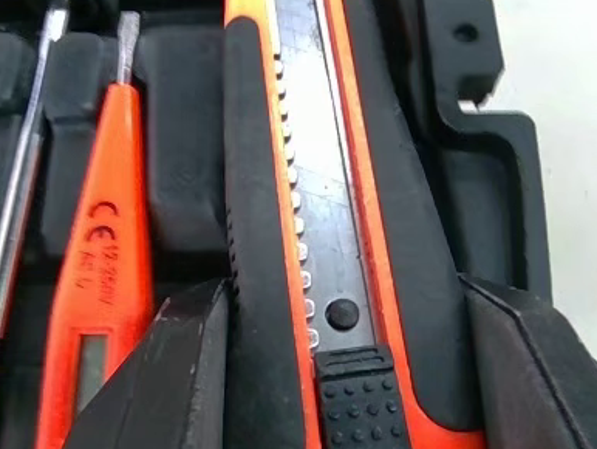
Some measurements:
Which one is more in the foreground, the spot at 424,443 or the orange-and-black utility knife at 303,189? the spot at 424,443
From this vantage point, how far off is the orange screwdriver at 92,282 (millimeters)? 96 millimeters
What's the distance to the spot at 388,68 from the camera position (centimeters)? 12.1 centimeters
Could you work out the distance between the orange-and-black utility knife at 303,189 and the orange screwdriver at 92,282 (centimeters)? 3.9 centimeters
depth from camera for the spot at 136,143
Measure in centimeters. 10.9 centimeters
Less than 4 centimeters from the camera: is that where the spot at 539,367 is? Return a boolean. false
